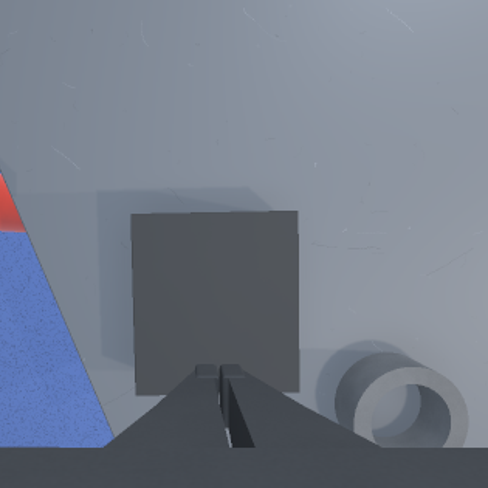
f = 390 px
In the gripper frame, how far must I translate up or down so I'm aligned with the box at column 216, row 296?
up: 1.5 centimetres
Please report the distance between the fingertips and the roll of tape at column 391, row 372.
28.3 centimetres
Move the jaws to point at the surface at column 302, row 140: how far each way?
right: 10.4 centimetres, up: 17.1 centimetres
